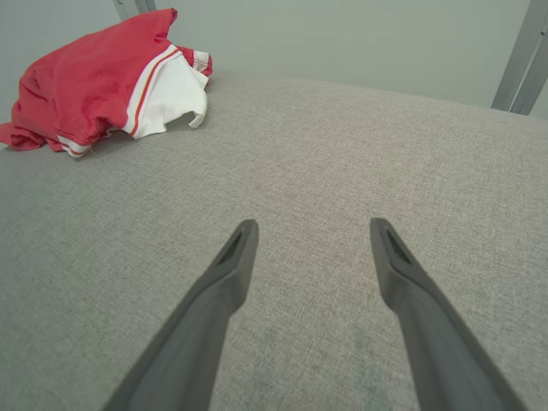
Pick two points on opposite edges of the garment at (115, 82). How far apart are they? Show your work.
Real size ≈ 25.5 cm
Edge pixels: (12, 109), (211, 59)
Size in the image = √((211 − 12)² + (109 − 59)²) = 205 px
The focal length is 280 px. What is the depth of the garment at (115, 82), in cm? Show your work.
Distance from the camera = focal length × real size ÷ size in the image = 280 × 25.5 ÷ 205 = 34.8 cm
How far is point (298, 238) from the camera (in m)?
0.194
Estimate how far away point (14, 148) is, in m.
0.338
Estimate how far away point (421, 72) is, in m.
0.604
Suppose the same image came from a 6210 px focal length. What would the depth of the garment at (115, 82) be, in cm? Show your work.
Distance from the camera = focal length × real size ÷ size in the image = 6210 × 25.5 ÷ 205 = 772.5 cm
